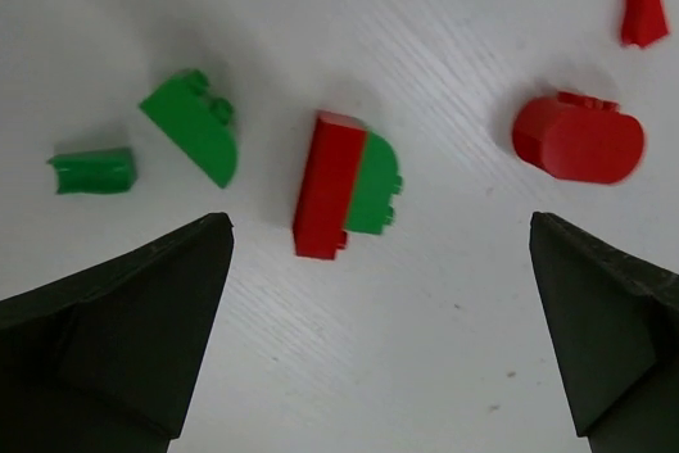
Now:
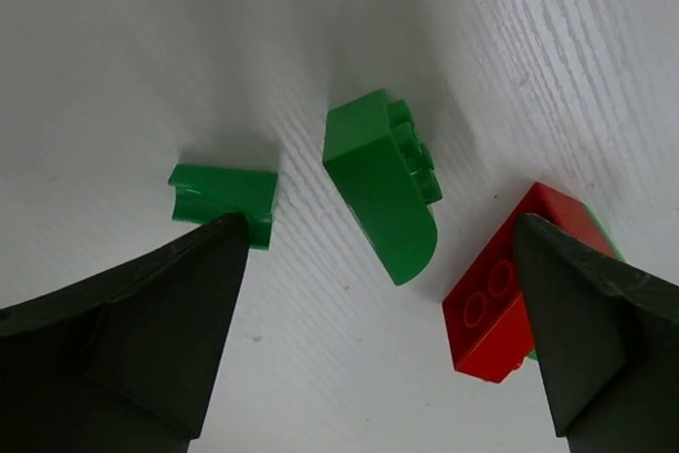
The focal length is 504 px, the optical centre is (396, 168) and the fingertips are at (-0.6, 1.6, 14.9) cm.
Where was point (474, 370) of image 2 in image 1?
[308, 252]
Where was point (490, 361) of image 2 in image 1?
[318, 242]
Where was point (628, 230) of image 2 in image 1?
[399, 129]
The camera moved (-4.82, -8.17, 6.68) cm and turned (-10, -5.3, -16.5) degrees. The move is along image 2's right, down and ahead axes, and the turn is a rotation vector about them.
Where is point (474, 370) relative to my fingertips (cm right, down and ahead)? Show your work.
Same point in image 1: (308, 252)
Lens distortion: small
Corrected for the turn = (308, 252) rotated by (10, 5.3, 16.5) degrees = (348, 143)
Parallax in y = 143 − 370 = -227 px
Pixels from centre = 143 − 168 = -25 px
Depth = (focal length × move down − pixels from centre × move ahead) / parallax = (504 × (-8.17) − (-25) × 6.68) / (-227) = (-4117.68 − (-167)) / (-227) = -3950.68 / (-227) = 17.4 cm
Right of the camera = (x − centre x) × depth / focal length = (474 − 396) × 17.4 / 504 = 2.7 cm
Down from the camera = (y − centre y) × depth / focal length = (370 − 168) × 17.4 / 504 = 7.0 cm
From the fingertips = (right, down, depth) − fingertips = (2.7, 7.0, 17.4) − (-0.6, 1.6, 14.9) = (3.3, 5.4, 2.5) cm
If I closed now, would that point be between the fingertips? no
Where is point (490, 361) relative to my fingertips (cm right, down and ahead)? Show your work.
Same point in image 1: (318, 242)
Lens distortion: small
Corrected for the turn = (318, 242) rotated by (10, 5.3, 16.5) degrees = (360, 136)
Parallax in y = 136 − 361 = -225 px
Pixels from centre = 136 − 168 = -32 px
Depth = (focal length × move down − pixels from centre × move ahead) / parallax = (504 × (-8.17) − (-32) × 6.68) / (-225) = (-4117.68 − (-213.76)) / (-225) = -3903.92 / (-225) = 17.4 cm
Right of the camera = (x − centre x) × depth / focal length = (490 − 396) × 17.4 / 504 = 3.2 cm
Down from the camera = (y − centre y) × depth / focal length = (361 − 168) × 17.4 / 504 = 6.7 cm
From the fingertips = (right, down, depth) − fingertips = (3.2, 6.7, 17.4) − (-0.6, 1.6, 14.9) = (3.8, 5.1, 2.5) cm
If I closed now, would that point be between the fingertips? no
